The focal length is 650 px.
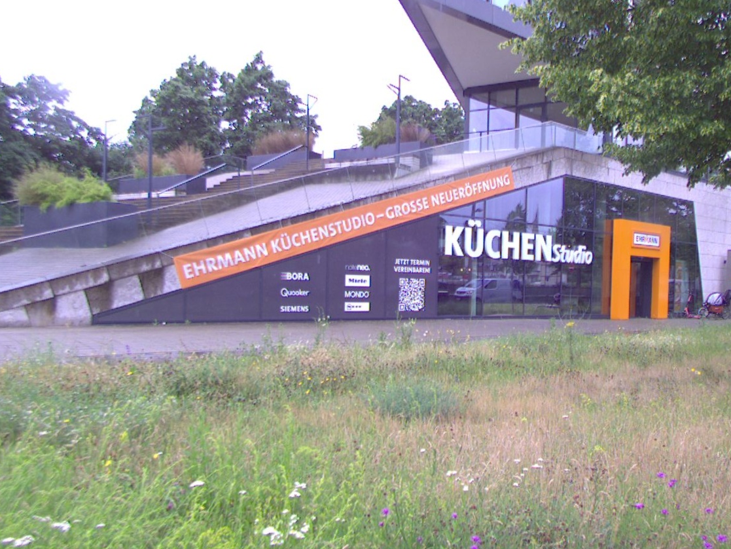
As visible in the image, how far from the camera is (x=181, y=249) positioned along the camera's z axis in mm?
16820

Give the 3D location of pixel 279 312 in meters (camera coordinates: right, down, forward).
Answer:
(-2.32, 1.00, 18.15)

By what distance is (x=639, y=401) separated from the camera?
21.5 feet

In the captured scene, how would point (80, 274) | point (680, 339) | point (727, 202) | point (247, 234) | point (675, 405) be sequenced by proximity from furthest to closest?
point (727, 202)
point (247, 234)
point (80, 274)
point (680, 339)
point (675, 405)

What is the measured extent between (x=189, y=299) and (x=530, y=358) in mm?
9987

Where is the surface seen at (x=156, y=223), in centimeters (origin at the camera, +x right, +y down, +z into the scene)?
(-609, -143, 2004)

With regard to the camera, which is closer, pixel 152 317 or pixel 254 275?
pixel 152 317

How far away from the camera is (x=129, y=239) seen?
18893mm

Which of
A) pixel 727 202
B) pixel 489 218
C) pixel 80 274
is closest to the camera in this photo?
pixel 80 274

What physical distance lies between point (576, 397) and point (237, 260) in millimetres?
11908

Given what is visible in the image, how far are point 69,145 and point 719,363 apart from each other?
41846 millimetres

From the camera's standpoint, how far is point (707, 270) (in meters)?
30.8

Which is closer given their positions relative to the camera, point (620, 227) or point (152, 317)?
point (152, 317)

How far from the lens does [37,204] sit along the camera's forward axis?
66.6ft

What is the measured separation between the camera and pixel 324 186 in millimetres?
23256

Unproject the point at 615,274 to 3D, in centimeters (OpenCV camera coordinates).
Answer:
(1029, -3, 2587)

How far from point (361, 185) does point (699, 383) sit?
1539 centimetres

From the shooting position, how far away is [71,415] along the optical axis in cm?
532

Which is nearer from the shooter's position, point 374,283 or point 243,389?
point 243,389

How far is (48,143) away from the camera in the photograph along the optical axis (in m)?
43.5

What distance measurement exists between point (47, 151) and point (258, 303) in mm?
32672

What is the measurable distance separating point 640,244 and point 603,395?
2140 cm

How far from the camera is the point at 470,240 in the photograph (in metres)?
21.5
